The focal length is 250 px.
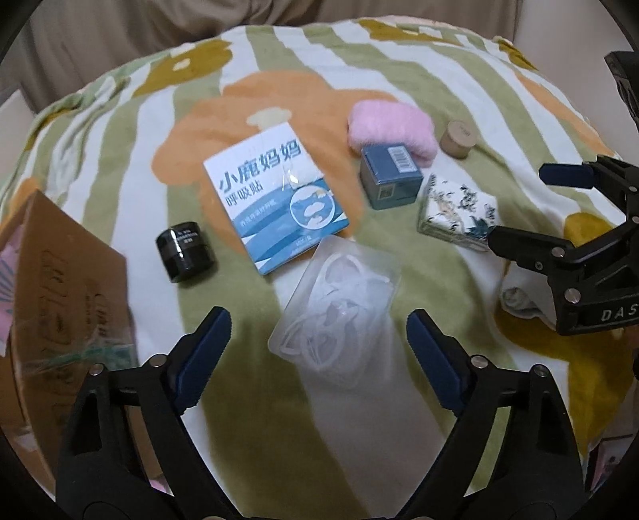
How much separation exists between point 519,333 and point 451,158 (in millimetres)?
174

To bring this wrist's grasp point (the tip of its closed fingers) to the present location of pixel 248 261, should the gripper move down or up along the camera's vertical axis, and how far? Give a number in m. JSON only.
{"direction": "up", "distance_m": 0.023}

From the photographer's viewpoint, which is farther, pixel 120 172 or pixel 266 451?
pixel 120 172

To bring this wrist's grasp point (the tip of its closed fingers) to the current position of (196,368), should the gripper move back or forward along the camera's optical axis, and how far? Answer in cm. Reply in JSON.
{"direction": "back", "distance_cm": 5.8}

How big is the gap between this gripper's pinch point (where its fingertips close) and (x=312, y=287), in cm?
2.8

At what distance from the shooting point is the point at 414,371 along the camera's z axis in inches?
5.00

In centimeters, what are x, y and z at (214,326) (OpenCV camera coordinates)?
(-4.4, 3.4, 9.1)

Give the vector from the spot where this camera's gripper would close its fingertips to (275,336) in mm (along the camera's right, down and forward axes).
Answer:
(-27, 22, 13)

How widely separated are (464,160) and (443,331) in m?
0.172

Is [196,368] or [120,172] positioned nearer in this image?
[196,368]

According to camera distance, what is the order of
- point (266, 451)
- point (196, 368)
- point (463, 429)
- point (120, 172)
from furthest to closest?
point (120, 172)
point (266, 451)
point (196, 368)
point (463, 429)

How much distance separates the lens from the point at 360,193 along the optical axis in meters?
0.188

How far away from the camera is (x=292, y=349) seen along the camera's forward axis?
13.9cm

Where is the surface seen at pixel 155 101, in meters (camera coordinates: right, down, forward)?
(-0.259, -0.226, 0.273)

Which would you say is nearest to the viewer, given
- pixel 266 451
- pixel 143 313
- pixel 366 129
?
pixel 266 451

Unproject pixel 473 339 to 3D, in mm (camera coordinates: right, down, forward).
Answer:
(103, 63, 132)

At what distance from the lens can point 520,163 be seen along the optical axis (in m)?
0.206

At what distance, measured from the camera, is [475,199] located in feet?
0.521

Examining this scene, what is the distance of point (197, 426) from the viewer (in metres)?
0.109

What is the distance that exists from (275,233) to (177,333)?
0.324ft

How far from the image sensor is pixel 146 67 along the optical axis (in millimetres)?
417

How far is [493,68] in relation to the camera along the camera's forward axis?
0.242m

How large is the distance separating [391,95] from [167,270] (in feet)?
0.895

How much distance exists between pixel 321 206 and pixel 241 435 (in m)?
0.152

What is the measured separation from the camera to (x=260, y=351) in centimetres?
13.9

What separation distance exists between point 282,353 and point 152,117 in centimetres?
35.7

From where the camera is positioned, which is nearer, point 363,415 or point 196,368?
point 196,368
